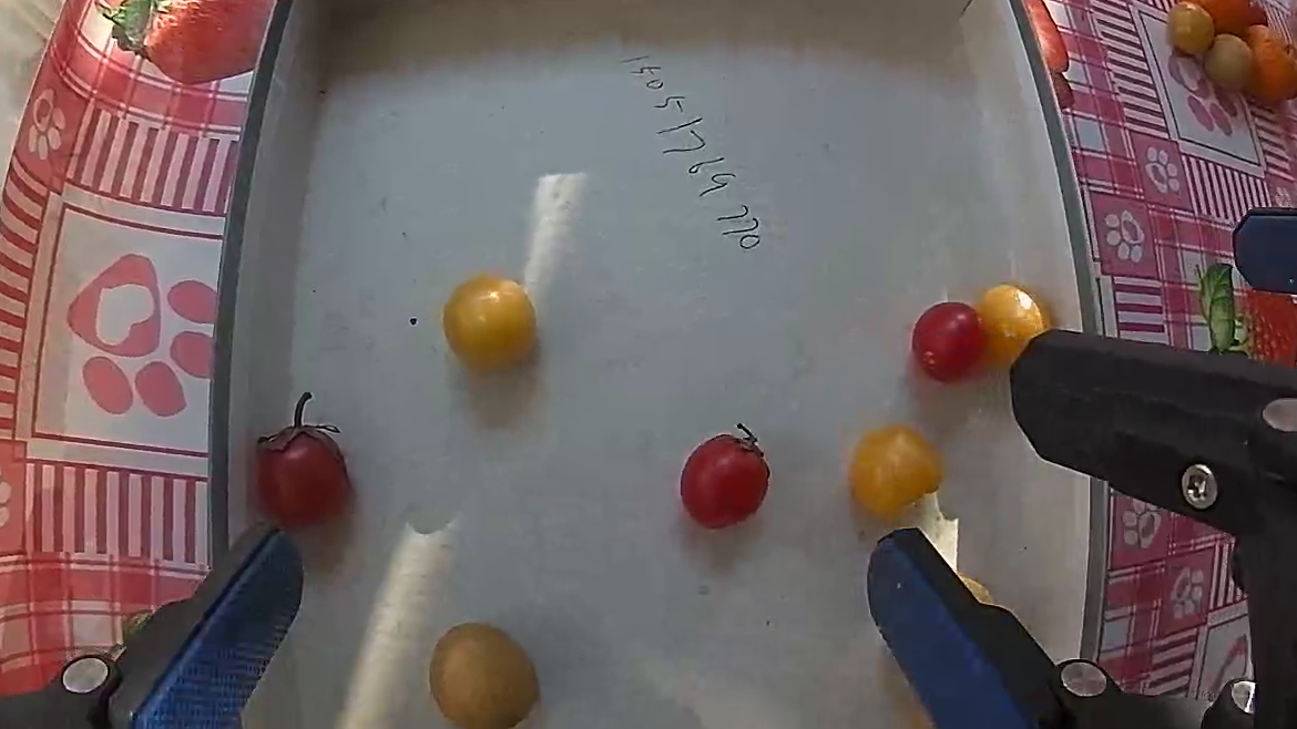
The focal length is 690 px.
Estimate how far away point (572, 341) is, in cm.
17.1
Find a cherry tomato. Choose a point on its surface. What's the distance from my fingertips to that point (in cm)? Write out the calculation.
Where the fingertips would meet: pixel (579, 511), depth: about 13.1 cm
Cherry tomato: pixel (725, 479), depth: about 14.8 cm
Forward = object depth - fingertip depth = 14.8 - 13.1 = 1.7 cm
Right of the fingertips: about 3.2 cm
Down from the fingertips: about -0.2 cm
Total distance = sqrt(forward^2 + right^2 + down^2) = sqrt(1.7^2 + 3.2^2 + (-0.2)^2) = 3.6 cm
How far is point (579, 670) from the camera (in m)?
0.16
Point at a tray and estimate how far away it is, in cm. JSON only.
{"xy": [453, 104], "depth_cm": 18.3}
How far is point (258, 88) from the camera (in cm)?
15.3
